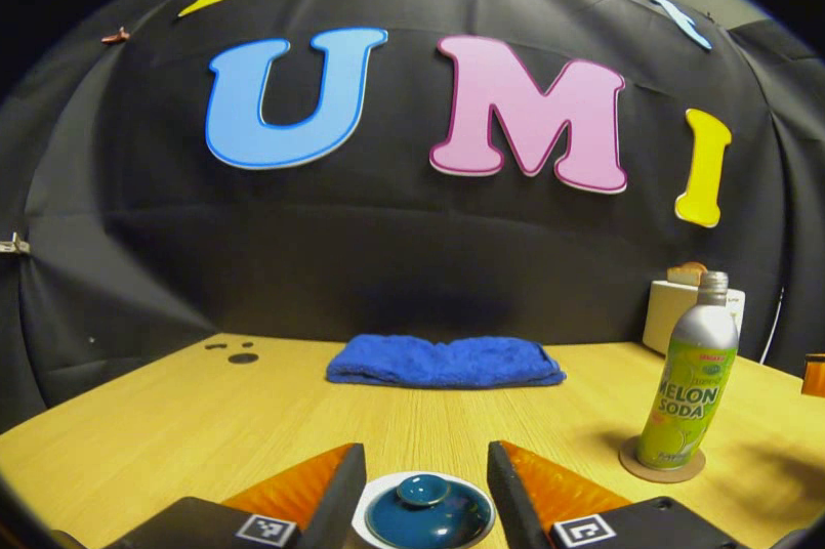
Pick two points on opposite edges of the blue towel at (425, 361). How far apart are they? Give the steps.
Physical size ≈ 31.9 cm
Edge pixels: (332, 360), (557, 364)
Apparent size = √((557 − 332)² + (364 − 360)²) = 225 px
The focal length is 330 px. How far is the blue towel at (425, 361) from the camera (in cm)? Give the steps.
Distance = focal length × physical size / apparent size = 330 × 31.9 / 225 = 46.8 cm
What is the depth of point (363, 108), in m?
0.433
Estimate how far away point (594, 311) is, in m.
0.570
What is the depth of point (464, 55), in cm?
40.6
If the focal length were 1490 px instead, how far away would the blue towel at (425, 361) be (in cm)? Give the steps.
Distance = focal length × physical size / apparent size = 1490 × 31.9 / 225 = 211.2 cm
